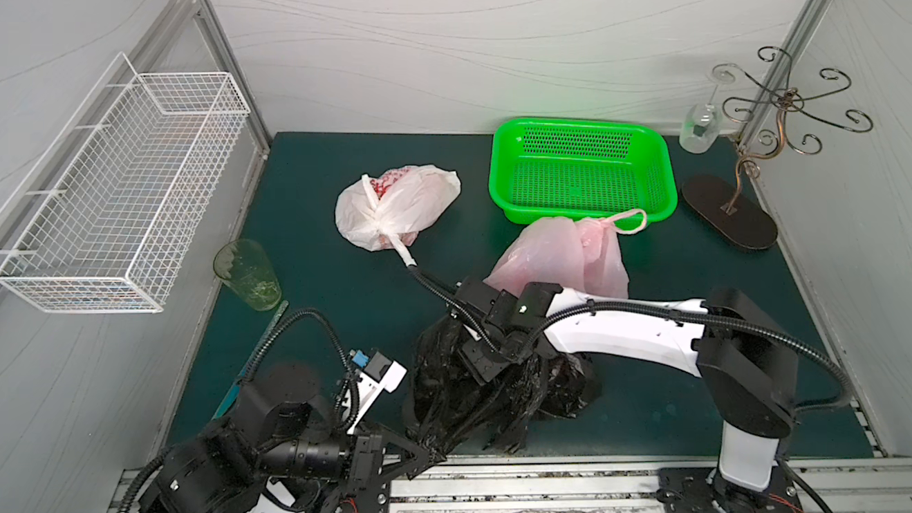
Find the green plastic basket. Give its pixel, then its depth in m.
(541, 167), 1.181 m
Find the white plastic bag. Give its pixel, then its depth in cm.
(385, 211), 95.1 cm
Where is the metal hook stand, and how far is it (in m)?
(706, 199), 1.097 m
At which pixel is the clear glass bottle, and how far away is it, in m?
(702, 127), 0.983 m
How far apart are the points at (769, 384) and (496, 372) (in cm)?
38.2
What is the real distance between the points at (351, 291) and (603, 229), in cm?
49.3
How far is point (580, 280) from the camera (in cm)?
87.6
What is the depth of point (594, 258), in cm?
92.5
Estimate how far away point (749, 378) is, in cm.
46.1
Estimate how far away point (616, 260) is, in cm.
90.8
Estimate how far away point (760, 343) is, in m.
0.509
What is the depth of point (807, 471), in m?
0.787
